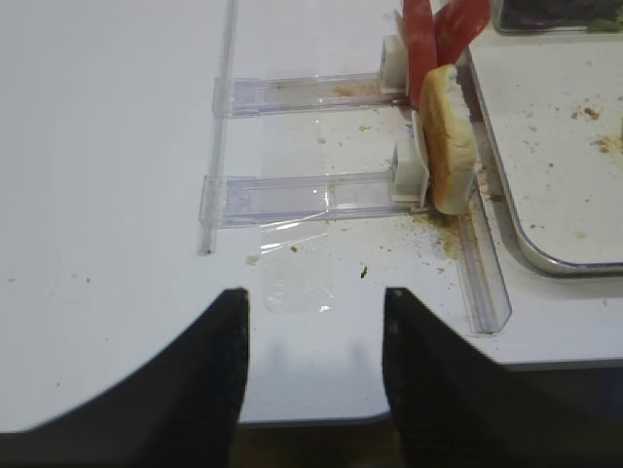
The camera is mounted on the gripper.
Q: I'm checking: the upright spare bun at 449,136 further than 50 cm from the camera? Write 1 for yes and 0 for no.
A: 0
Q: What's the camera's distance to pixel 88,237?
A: It's about 32.5 cm away.
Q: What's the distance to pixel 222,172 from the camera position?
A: 34.8 cm, roughly.
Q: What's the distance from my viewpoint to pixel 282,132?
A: Roughly 36.6 cm.
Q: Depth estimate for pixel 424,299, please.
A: Roughly 28.7 cm.
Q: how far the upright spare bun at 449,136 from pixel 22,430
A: Straight line: 27.9 cm.
